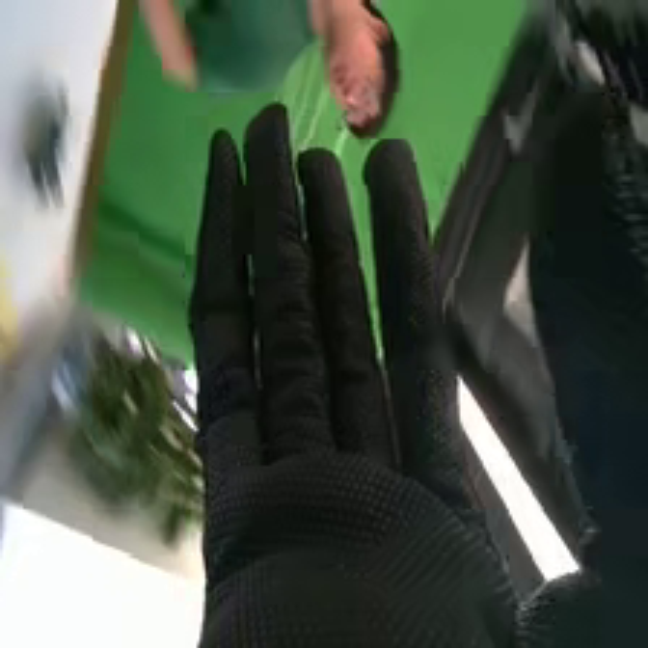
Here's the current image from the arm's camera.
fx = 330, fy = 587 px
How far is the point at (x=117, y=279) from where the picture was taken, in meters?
From the lens, the point at (x=117, y=279) is about 1.135 meters away.

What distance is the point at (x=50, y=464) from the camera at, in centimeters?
Seen from the camera, the point at (x=50, y=464) lies at a depth of 231.4 centimeters.

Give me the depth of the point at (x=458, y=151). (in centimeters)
The point at (x=458, y=151) is at a depth of 138.9 centimeters.

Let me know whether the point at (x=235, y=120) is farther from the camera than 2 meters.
no

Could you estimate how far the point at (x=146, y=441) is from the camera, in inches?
The point at (x=146, y=441) lies at roughly 91.9 inches from the camera.

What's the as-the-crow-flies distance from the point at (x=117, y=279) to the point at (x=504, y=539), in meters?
A straight line from the point at (x=117, y=279) to the point at (x=504, y=539) would be 2.055 meters long.

